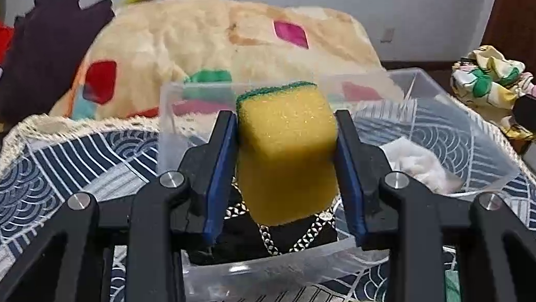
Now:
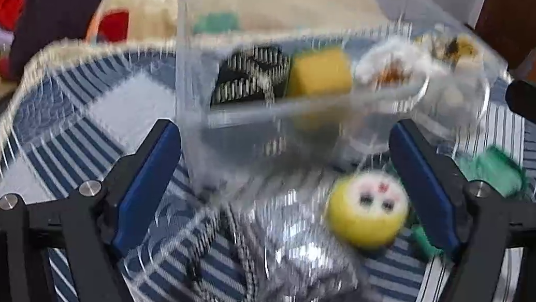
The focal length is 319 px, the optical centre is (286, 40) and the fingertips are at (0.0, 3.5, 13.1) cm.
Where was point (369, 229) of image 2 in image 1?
out of view
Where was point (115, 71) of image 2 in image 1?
[97, 152]
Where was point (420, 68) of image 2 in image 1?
[432, 181]
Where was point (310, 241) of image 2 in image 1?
out of view
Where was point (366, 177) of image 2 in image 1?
out of view
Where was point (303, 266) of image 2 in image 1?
out of view
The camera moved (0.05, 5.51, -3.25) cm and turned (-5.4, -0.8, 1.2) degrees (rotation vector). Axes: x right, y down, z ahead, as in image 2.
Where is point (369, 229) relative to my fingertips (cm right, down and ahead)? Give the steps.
Same point in image 1: out of view, so can't triangulate
Depth by eye ≈ 15.0 cm
Right of the camera ≈ 4.6 cm
Down from the camera ≈ 10.5 cm
From the fingertips = (right, down, depth) − fingertips = (4.6, 10.5, 15.0) − (0.0, 3.5, 13.1) = (4.6, 7.0, 1.9) cm
If I closed now, would that point be between the fingertips? no
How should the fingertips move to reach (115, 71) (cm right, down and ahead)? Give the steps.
Same point in image 1: (97, 152)
Lens distortion: too large to triangulate
Depth by eye ≈ 29.1 cm
Right of the camera ≈ -17.4 cm
Down from the camera ≈ 3.2 cm
From the fingertips = (right, down, depth) − fingertips = (-17.4, 3.2, 29.1) − (0.0, 3.5, 13.1) = (-17.4, -0.3, 16.0) cm
If I closed now, would that point be between the fingertips? no
